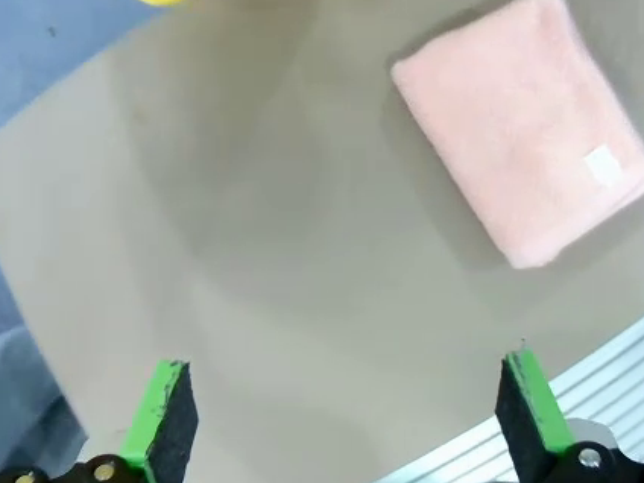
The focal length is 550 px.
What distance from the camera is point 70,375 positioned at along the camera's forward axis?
2.011 feet

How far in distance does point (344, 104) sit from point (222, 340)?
0.964 ft

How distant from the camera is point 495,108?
52.0 centimetres

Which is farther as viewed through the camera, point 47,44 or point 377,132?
point 47,44

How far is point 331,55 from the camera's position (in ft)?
1.943

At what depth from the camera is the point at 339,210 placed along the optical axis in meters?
0.592

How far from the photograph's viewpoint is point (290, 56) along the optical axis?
596 mm

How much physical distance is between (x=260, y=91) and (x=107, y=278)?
10.94 inches

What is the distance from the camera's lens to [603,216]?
20.41 inches

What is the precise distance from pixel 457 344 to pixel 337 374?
0.444ft

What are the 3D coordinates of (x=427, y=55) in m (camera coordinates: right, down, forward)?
(0.105, -0.186, 0.525)

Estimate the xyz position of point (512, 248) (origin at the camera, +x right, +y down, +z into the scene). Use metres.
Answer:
(0.188, 0.008, 0.524)

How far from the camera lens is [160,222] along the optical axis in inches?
23.83

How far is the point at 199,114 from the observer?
60.3 cm

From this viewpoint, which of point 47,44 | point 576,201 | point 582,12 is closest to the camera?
point 576,201

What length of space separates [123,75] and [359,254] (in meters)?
0.349

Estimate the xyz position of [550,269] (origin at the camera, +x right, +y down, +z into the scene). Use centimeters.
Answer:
(25.3, 3.3, 57.6)

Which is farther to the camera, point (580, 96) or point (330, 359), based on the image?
point (330, 359)

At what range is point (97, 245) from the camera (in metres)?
0.610

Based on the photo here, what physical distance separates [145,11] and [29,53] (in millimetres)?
420

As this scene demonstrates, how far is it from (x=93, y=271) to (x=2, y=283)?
119.2 cm

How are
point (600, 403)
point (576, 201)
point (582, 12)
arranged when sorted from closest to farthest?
point (576, 201), point (582, 12), point (600, 403)

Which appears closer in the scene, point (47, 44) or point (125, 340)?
point (125, 340)
